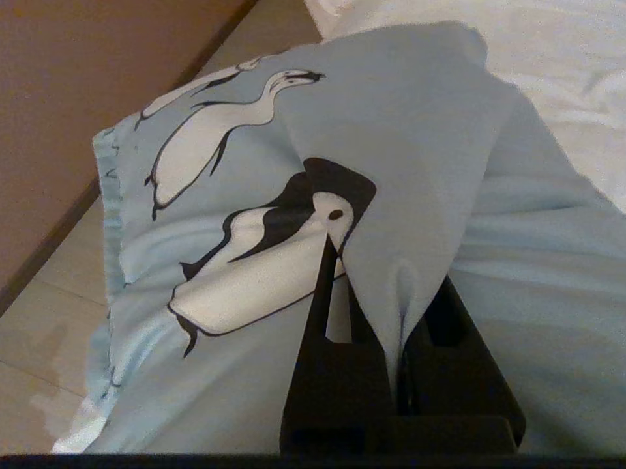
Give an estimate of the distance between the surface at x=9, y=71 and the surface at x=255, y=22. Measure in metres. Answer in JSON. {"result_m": 0.986}
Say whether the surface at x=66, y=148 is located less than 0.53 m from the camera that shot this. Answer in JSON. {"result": false}
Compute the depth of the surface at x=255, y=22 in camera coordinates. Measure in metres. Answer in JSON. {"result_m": 1.692}
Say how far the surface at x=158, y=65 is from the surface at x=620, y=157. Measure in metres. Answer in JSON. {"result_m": 1.250}
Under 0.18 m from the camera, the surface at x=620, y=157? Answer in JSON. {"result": false}
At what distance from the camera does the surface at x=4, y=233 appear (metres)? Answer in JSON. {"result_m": 1.041}
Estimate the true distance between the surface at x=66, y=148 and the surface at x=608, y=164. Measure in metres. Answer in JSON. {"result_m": 1.176}
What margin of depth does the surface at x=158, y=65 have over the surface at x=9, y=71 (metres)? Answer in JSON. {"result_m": 0.354}
